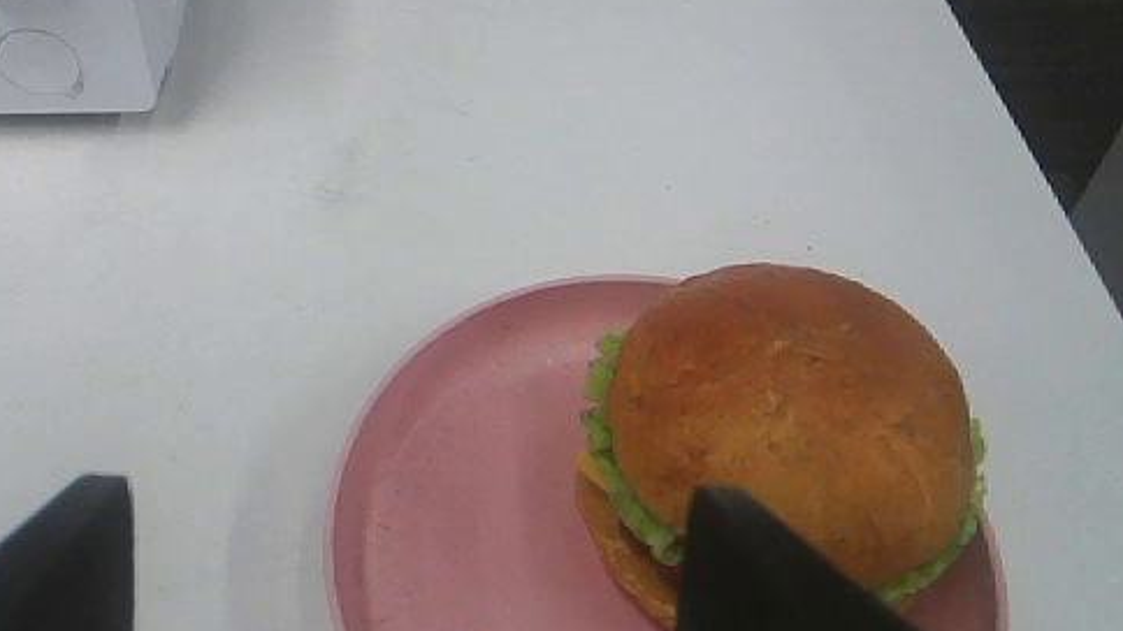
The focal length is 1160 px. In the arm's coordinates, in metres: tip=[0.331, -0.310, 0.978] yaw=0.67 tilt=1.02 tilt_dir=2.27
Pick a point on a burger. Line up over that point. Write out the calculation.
Burger: pixel (783, 416)
Going straight down, the gripper lands: below the picture
Gap right in the picture: about 0.095 m
Gap up in the picture: about 0.107 m
Picture right, in the arm's axes = (cos(yaw), sin(yaw)) = (cos(0.67), sin(0.67)) = (0.784, 0.621)
Picture up, in the arm's axes = (-sin(yaw), cos(yaw)) = (-0.621, 0.784)
Move = gap right * picture right + gap up * picture up = 0.095 * (0.784, 0.621) + 0.107 * (-0.621, 0.784) = (0.008, 0.143) m
New position = tip + move = (0.331, -0.310) + (0.008, 0.143) = (0.339, -0.167) m
Distance to move = sqrt(0.008^2 + 0.143^2) = 0.143 m
Lined up to begin with (within 0.02 m)? 0.143 >= 0.02, so no
